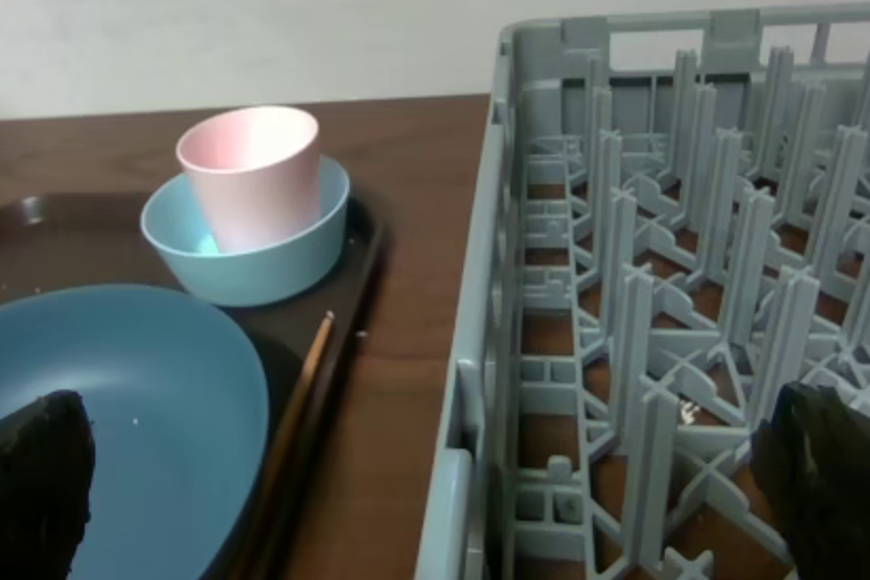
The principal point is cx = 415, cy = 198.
Tell me the coordinates of the pink cup in the camera's frame of reference, where the axes are x right, y down, z forward, in centimeters. Answer: [-7.2, -0.2, 35.0]
